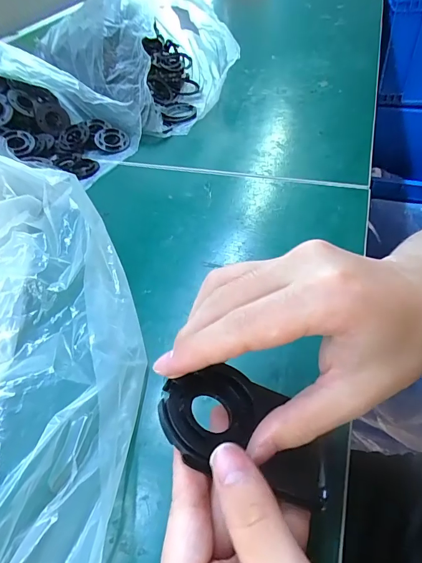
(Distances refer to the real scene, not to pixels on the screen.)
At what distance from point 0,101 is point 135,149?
192mm

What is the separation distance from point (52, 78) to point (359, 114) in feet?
1.230

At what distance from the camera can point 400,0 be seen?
95.6 cm

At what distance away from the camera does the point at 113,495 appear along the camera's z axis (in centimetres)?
20.9

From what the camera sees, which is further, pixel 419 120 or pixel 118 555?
pixel 419 120

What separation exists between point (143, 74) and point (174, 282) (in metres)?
0.297

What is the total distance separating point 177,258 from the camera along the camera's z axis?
0.341 meters

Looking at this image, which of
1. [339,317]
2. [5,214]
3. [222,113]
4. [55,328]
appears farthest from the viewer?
[222,113]

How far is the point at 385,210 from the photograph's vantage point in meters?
0.827

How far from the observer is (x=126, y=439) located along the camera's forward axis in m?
0.232

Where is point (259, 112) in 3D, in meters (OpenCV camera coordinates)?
(0.068, -0.236, 0.524)

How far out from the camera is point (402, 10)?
97.9 cm

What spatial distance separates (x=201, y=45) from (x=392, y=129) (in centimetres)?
79.3

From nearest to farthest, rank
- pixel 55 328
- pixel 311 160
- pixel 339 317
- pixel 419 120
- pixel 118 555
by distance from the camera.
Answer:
1. pixel 339 317
2. pixel 118 555
3. pixel 55 328
4. pixel 311 160
5. pixel 419 120

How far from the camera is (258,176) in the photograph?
420 millimetres

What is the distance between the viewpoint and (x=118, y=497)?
210mm

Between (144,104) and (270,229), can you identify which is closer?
(270,229)

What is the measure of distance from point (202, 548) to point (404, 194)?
2.954 ft

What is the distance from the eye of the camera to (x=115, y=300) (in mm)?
285

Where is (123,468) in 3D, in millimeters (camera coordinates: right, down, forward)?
(-51, 110, 220)

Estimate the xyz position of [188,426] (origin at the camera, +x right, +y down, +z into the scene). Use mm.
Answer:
(-10, 66, 172)

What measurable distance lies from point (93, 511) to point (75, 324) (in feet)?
0.435

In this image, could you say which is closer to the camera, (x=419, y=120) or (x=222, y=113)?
(x=222, y=113)
